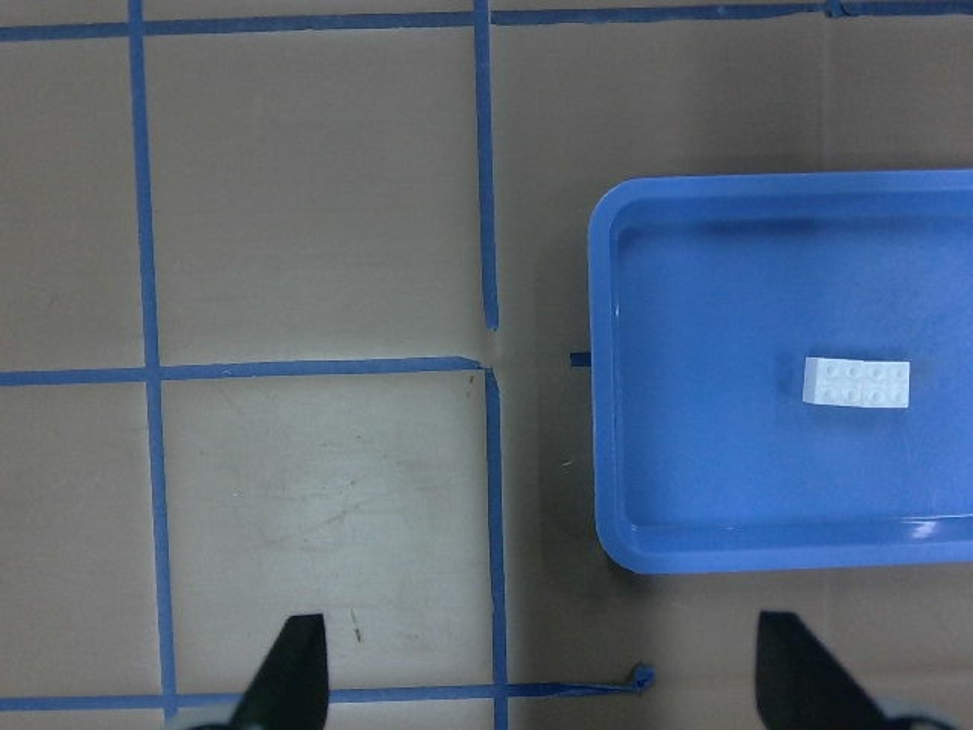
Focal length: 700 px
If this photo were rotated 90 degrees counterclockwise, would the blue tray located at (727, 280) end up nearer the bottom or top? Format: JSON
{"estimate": "top"}
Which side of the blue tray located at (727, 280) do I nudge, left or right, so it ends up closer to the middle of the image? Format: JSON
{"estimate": "right"}
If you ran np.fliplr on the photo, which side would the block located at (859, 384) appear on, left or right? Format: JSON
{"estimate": "left"}
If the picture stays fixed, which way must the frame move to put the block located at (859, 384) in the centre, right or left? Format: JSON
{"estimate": "right"}
